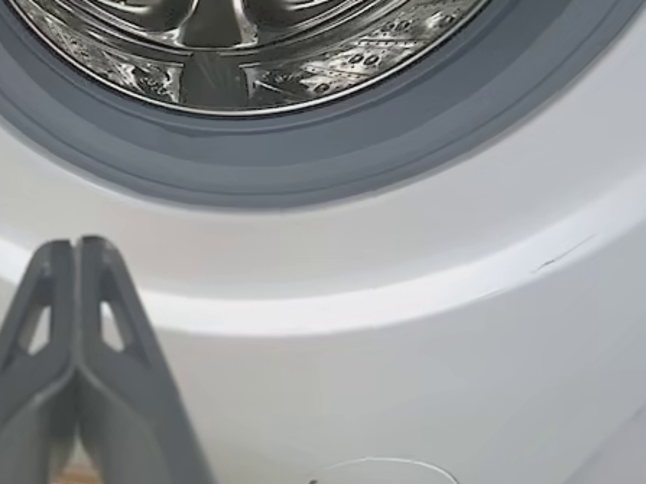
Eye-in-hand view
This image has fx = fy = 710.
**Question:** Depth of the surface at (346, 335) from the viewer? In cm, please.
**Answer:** ~44.4 cm.

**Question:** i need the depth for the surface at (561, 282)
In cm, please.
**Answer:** ~43.3 cm.

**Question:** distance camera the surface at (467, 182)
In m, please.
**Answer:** ~0.411 m.

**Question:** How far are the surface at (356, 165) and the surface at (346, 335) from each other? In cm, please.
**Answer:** ~10.9 cm.

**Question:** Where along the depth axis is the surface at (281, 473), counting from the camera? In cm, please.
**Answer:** ~54.1 cm.

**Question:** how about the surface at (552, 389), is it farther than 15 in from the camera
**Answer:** Yep.

